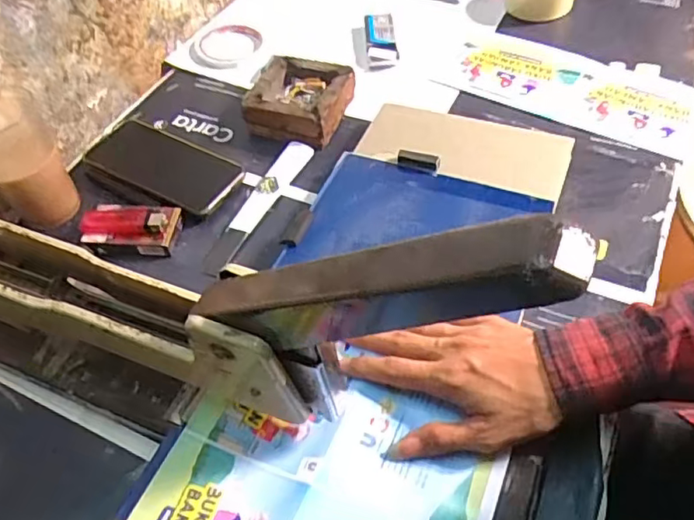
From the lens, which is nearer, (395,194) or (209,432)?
(209,432)

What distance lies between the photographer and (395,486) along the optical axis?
0.39m

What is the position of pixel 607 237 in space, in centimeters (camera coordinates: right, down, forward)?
(23.8, -2.0, 53.5)

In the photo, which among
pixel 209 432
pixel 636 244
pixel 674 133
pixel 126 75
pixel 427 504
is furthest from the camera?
pixel 126 75

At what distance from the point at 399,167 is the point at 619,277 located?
224 millimetres

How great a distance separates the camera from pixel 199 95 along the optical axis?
2.348 ft

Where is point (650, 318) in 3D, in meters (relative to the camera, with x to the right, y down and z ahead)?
(0.192, 0.037, 0.369)

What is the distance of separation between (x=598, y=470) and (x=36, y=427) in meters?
0.43

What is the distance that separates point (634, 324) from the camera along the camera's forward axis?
0.37 m

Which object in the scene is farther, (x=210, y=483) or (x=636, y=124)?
(x=636, y=124)

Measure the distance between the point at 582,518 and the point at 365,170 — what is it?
0.35 metres

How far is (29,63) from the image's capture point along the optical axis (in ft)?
1.92

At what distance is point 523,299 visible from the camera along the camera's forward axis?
0.19m

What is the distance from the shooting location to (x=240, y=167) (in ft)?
2.01

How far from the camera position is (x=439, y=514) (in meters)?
0.38

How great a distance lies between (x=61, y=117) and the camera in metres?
0.64

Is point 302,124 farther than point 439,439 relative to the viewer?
Yes

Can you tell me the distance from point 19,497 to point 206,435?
15.2 cm

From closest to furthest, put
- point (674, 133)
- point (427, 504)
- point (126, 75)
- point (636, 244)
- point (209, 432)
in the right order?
point (427, 504) → point (209, 432) → point (636, 244) → point (674, 133) → point (126, 75)

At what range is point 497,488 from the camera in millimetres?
384

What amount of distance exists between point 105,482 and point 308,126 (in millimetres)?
385

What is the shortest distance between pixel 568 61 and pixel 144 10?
508mm

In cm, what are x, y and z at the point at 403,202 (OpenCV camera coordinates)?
(5.3, -5.3, 54.4)
